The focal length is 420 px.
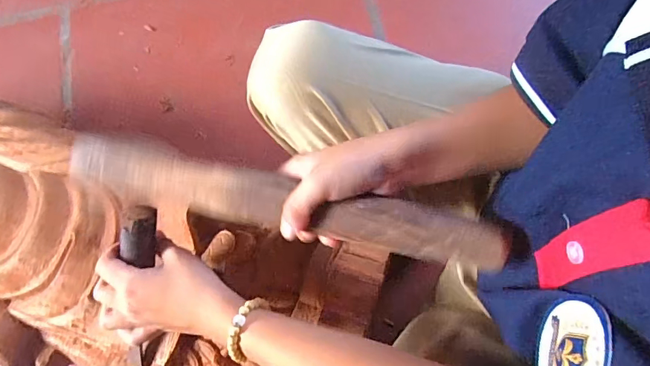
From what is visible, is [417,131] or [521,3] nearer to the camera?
[417,131]

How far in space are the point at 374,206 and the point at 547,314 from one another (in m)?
0.12

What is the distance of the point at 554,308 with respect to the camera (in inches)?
8.66

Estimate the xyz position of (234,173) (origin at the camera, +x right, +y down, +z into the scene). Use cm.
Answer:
(-6.7, -0.7, 31.0)

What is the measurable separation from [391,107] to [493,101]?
0.255ft

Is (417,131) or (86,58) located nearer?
(417,131)

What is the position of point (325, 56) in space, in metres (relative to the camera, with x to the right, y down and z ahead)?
(0.001, -0.089, 0.294)

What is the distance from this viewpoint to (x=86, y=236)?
1.373 ft

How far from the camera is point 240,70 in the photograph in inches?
32.64

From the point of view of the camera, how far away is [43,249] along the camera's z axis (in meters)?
0.42

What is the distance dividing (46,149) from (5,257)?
124mm

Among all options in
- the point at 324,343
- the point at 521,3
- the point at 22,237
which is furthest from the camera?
the point at 521,3

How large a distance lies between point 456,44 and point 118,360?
698 mm

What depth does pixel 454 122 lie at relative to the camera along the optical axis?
304 millimetres

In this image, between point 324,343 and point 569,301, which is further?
point 324,343

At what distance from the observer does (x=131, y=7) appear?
2.436ft

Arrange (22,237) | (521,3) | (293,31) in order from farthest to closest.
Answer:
(521,3), (22,237), (293,31)

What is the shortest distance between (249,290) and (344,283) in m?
0.09

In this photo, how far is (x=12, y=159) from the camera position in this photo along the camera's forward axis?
0.47 meters

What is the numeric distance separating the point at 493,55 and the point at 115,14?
0.68 meters

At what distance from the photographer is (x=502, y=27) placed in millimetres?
747

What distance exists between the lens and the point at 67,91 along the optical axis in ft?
2.46

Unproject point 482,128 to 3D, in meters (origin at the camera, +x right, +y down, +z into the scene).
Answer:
(0.112, -0.039, 0.299)
